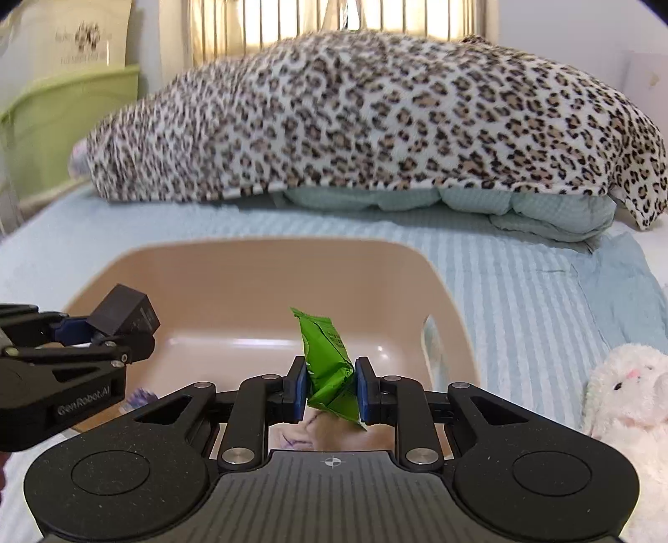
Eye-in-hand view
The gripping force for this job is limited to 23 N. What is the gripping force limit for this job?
The gripping force limit is 23 N.
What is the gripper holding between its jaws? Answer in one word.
Packet
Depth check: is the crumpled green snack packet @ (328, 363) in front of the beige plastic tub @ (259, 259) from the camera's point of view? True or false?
True
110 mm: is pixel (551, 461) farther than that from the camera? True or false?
False
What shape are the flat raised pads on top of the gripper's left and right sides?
The pads are oval.
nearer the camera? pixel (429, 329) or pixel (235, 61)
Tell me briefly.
The closer one is pixel (429, 329).
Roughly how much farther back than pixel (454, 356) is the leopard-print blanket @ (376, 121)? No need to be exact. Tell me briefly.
The leopard-print blanket @ (376, 121) sits 264 mm further back.
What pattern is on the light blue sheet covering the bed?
The light blue sheet has a striped pattern.
